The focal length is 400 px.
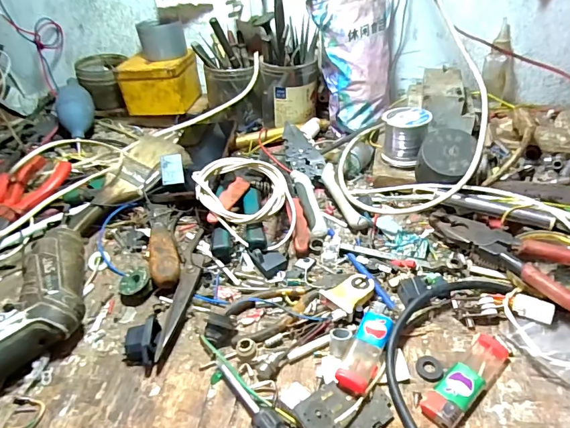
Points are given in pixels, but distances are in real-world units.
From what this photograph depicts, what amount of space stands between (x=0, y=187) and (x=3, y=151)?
0.177 m

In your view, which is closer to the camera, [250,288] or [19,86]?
[250,288]

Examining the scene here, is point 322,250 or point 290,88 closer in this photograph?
point 322,250

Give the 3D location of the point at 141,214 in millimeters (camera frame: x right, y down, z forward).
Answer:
(-158, 0, 443)

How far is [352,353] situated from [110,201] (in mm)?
301

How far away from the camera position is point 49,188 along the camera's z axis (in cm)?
44.6

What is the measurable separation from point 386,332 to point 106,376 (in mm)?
221

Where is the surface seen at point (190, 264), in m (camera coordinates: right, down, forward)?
(-0.090, 0.048, 0.384)

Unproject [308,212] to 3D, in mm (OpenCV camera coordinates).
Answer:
(26, -2, 435)

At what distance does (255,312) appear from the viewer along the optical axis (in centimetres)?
35.3

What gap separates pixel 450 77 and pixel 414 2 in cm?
12.9

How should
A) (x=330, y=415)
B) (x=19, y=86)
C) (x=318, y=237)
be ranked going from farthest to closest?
(x=19, y=86)
(x=318, y=237)
(x=330, y=415)

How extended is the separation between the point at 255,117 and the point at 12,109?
41.4 cm

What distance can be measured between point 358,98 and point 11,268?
0.452 metres

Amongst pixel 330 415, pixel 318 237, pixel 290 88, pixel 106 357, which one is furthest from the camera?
pixel 290 88

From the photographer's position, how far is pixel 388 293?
364 mm

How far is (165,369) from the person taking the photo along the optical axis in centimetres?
31.7

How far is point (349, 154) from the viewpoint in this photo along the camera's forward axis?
19.63 inches

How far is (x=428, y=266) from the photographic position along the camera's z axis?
0.379 metres

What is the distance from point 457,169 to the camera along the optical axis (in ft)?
1.318

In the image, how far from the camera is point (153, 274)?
0.366m

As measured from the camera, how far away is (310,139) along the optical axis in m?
0.551

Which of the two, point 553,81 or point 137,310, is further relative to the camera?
point 553,81
